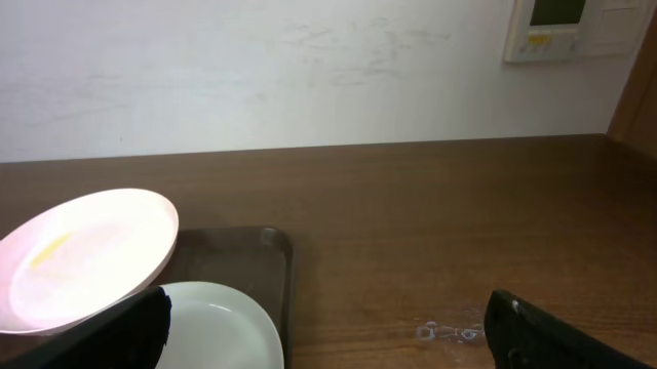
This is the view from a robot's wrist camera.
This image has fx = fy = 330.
To make the centring error on the back plate at pixel (87, 257) worse, should the camera be rotated left or right? Right.
If we cropped this photo down to only its right half, would the part of the back plate at pixel (87, 257) still be in it? No.
